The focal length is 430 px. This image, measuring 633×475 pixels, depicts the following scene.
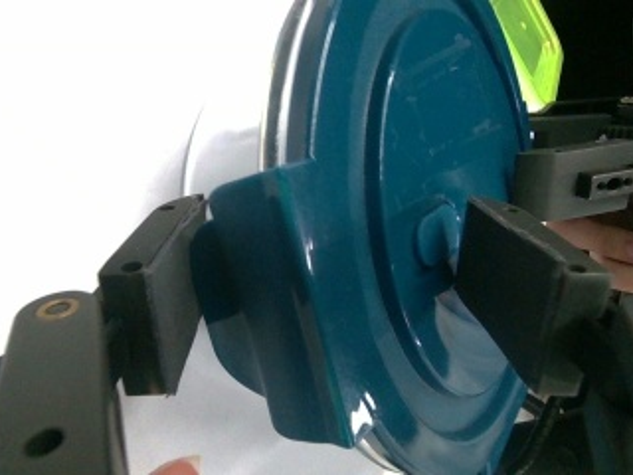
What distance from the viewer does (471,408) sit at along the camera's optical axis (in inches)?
4.58

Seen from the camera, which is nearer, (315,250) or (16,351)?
(16,351)

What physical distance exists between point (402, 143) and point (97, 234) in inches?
3.62

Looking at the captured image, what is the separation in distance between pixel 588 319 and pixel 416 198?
0.044m

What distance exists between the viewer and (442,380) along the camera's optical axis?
0.103 m

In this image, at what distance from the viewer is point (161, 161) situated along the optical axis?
14.8 cm

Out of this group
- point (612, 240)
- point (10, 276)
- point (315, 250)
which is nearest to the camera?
point (315, 250)

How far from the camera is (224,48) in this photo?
0.184 m

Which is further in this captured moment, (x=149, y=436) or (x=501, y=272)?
(x=149, y=436)

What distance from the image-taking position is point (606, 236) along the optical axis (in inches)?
8.42

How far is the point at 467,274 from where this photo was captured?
0.345 feet

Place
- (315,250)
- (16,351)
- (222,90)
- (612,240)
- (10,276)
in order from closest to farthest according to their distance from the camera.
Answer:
(16,351)
(315,250)
(10,276)
(222,90)
(612,240)

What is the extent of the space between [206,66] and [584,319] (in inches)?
6.25

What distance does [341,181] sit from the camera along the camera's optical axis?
86mm

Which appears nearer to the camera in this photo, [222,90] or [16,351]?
[16,351]

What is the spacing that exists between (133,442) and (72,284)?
0.047 m

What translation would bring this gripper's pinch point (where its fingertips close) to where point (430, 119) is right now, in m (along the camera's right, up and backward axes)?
(0.027, 0.026, -0.004)

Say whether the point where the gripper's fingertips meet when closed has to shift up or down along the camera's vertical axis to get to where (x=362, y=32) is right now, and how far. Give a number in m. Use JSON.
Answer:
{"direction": "up", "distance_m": 0.039}

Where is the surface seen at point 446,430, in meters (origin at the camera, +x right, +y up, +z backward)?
(0.031, -0.047, -0.104)

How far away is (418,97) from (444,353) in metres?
0.063

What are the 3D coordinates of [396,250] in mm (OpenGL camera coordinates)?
(18, -3, -95)

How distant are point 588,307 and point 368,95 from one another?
0.059m

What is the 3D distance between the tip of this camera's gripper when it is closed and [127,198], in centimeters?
6.9

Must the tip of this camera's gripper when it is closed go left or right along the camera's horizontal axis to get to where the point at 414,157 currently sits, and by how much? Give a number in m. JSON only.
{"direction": "right", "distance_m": 0.021}

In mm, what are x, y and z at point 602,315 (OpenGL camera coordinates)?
(49, -13, -75)

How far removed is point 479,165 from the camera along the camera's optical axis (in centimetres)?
14.6

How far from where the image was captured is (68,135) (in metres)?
0.128
